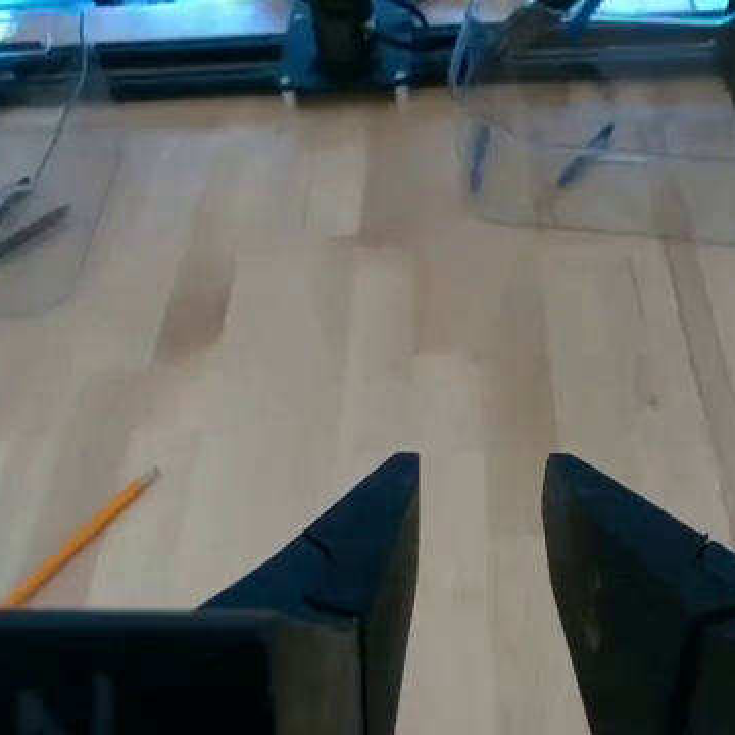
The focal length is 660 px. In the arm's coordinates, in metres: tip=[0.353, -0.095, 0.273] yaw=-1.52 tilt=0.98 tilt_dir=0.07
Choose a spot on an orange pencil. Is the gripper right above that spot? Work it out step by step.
Orange pencil: at (129, 493)
Going straight down, the gripper lands at: (466, 732)
Offset right in the image: about -0.211 m
Offset up in the image: about 0.137 m
Image right, in the arm's axes = (cos(yaw), sin(yaw)) = (cos(-1.52), sin(-1.52)) = (0.051, -0.999)
Image up, in the arm's axes = (-sin(yaw), cos(yaw)) = (0.999, 0.051)
Move = offset right * image right + offset up * image up = -0.211 * (0.051, -0.999) + 0.137 * (0.999, 0.051) = (0.126, 0.218) m
New position = tip + move = (0.353, -0.095) + (0.126, 0.218) = (0.479, 0.123) m
Length of the move = sqrt(0.126^2 + 0.218^2) = 0.252 m
Lined up (within 0.02 m)? 0.252 >= 0.02, so no
